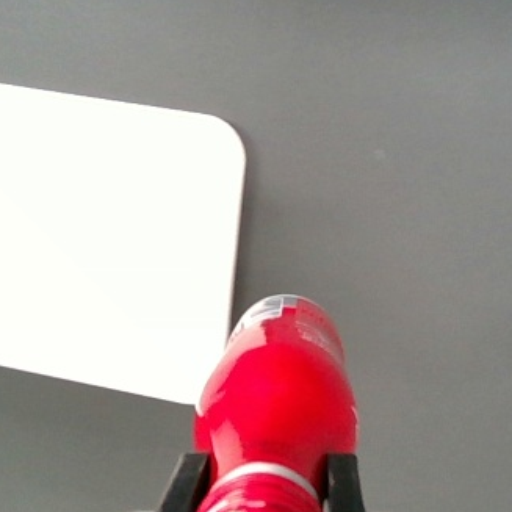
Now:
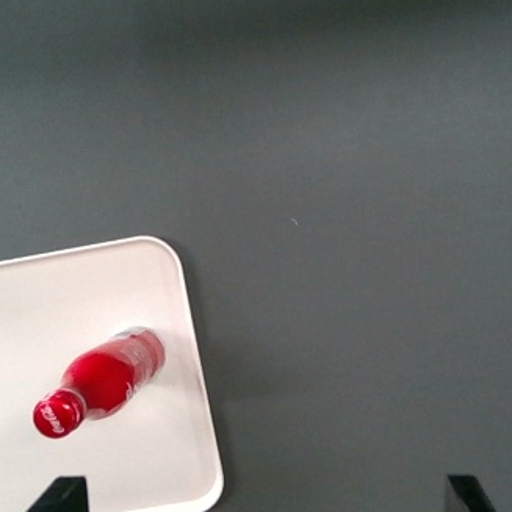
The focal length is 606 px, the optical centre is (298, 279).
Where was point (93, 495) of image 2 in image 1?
[94, 351]
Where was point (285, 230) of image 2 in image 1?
[366, 160]
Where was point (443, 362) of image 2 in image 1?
[479, 350]
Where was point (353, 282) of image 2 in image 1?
[418, 239]
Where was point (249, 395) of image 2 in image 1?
hidden
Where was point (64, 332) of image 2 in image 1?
[105, 188]
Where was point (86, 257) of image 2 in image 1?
[147, 117]
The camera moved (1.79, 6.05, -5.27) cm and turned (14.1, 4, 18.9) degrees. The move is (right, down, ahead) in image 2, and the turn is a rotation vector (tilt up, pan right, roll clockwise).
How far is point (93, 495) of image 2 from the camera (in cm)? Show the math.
In image 1: (94, 351)
Lens distortion: small
Corrected for the turn = (94, 351) rotated by (-14.1, -4, -18.9) degrees = (93, 590)
Disparity in y = 590 - 495 = 95 px
Pixels from centre = 590 - 279 = 311 px
Depth = (focal length * move down - pixels from centre * move ahead) / disparity = (606 * 6.05 - 311 * (-5.27)) / 95 = (3666.3 - (-1638.97)) / 95 = 5305.27 / 95 = 55.8 cm
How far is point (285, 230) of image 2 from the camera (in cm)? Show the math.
In image 1: (366, 160)
Lens distortion: small
Corrected for the turn = (366, 160) rotated by (-14.1, -4, -18.9) degrees = (306, 300)
Disparity in y = 300 - 230 = 70 px
Pixels from centre = 300 - 279 = 21 px
Depth = (focal length * move down - pixels from centre * move ahead) / disparity = (606 * 6.05 - 21 * (-5.27)) / 70 = (3666.3 - (-110.67)) / 70 = 3776.97 / 70 = 54.0 cm
